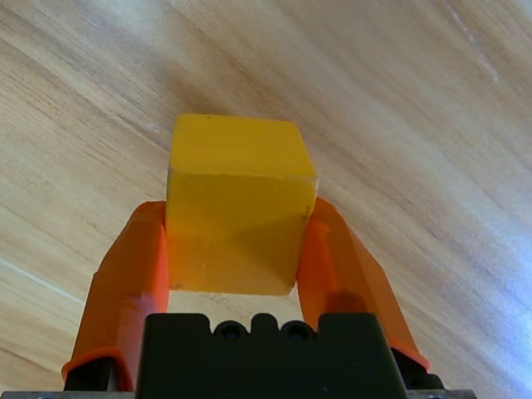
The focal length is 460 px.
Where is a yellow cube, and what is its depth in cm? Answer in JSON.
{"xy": [241, 180], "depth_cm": 11.9}
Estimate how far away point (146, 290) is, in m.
0.10
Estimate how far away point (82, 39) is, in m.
0.16
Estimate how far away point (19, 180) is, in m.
0.19
